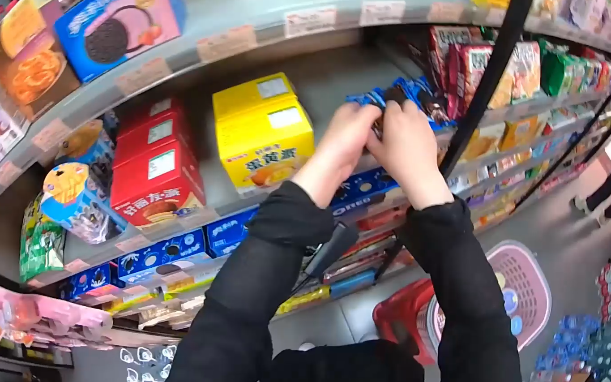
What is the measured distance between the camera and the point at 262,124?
310 mm

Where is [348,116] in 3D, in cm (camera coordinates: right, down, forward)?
(4.7, -8.2, 29.2)

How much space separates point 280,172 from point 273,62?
32.0 centimetres

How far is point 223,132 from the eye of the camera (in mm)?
313

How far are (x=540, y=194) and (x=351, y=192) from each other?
175.2 centimetres

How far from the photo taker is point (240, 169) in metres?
0.312

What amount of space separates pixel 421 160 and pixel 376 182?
0.218 metres

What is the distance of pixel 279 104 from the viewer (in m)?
0.327

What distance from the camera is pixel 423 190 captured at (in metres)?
0.275

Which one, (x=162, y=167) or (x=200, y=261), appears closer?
(x=162, y=167)

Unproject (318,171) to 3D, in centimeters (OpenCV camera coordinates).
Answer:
(1.3, -1.9, 27.5)

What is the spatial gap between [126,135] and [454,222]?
0.437 meters

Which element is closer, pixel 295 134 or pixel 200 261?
pixel 295 134

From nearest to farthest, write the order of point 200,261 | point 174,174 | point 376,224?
point 174,174 < point 200,261 < point 376,224

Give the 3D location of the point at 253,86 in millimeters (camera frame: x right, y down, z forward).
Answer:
(-72, -143, 353)

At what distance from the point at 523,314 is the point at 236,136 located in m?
0.983

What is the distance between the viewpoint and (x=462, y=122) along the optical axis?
35.5 centimetres

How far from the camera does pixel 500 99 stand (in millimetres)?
363

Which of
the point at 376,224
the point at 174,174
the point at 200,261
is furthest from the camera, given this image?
the point at 376,224

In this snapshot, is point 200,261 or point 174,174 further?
point 200,261

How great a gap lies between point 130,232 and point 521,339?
103.6cm

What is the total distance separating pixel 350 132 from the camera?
28.1cm

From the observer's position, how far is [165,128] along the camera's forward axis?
33.2 centimetres
